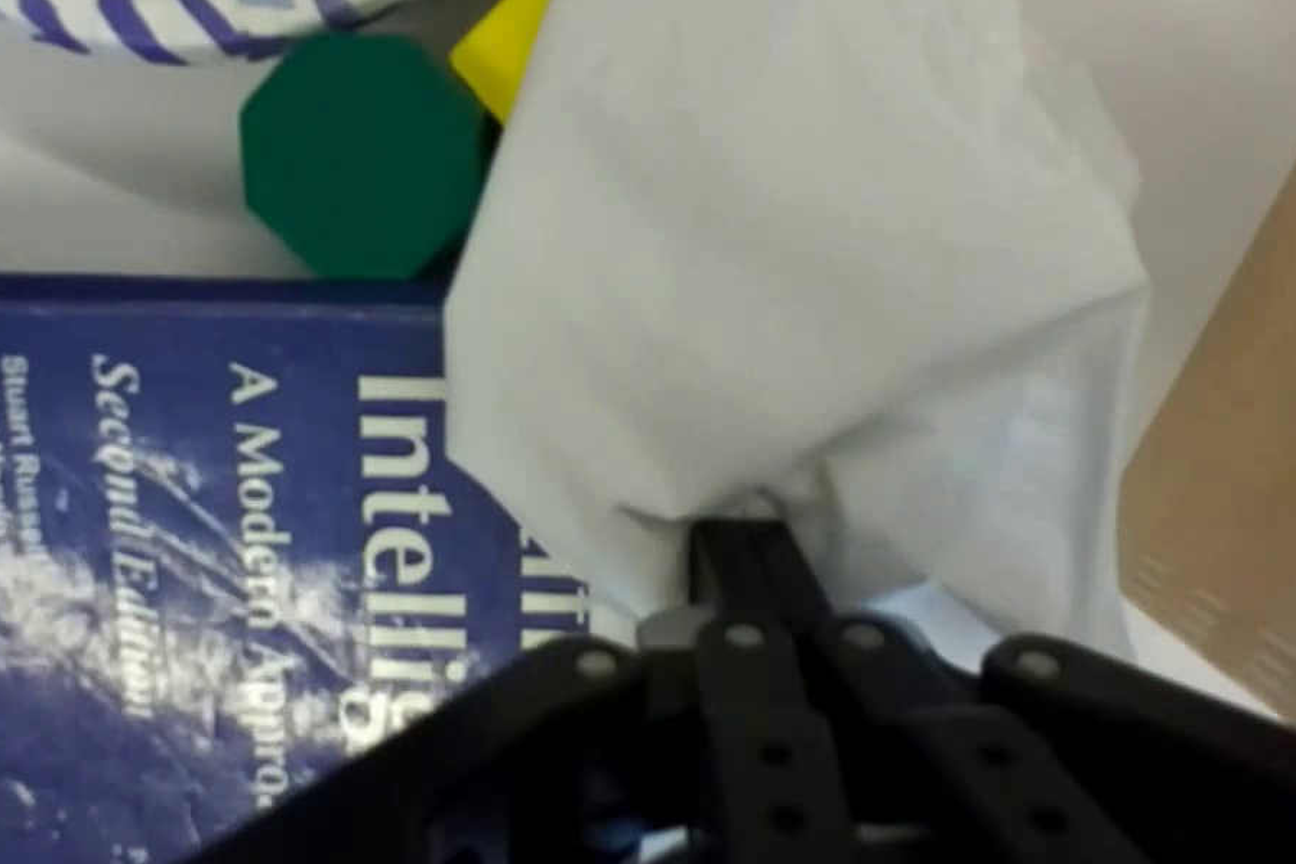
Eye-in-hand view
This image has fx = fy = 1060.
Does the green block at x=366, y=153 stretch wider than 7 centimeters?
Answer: No
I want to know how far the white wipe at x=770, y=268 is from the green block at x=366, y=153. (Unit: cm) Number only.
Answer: 6.4
